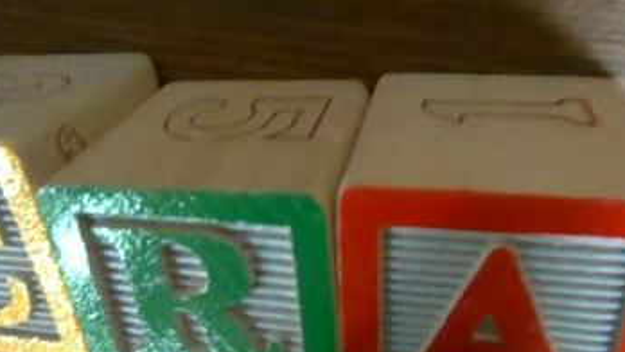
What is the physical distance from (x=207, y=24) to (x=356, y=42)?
0.02m

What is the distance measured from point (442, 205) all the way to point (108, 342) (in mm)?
40

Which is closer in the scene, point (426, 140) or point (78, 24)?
point (426, 140)

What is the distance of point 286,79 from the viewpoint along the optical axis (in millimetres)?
81

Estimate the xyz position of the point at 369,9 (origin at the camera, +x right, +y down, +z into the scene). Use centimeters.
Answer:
(0.7, -2.1, 7.4)

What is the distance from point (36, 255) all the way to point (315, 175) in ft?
0.11

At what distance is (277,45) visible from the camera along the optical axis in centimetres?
7.9

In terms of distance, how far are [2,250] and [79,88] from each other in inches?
0.81

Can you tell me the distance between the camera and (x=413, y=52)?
76 mm

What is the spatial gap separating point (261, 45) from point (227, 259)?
35mm

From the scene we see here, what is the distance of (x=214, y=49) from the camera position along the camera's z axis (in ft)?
0.27

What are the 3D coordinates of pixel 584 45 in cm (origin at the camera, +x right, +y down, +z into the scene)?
(3.3, -1.6, 7.0)

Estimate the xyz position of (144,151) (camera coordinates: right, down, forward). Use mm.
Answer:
(-17, -3, 61)

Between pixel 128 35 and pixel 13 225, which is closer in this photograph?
pixel 13 225

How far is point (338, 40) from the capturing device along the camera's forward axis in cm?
7.7

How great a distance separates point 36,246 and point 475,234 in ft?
0.15

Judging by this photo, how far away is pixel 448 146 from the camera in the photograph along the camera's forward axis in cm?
5.6

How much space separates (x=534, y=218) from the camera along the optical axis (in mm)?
48

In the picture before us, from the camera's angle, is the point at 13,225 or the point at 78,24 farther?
the point at 78,24

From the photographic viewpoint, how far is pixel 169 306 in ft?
0.20

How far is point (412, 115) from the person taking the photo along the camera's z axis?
0.06m
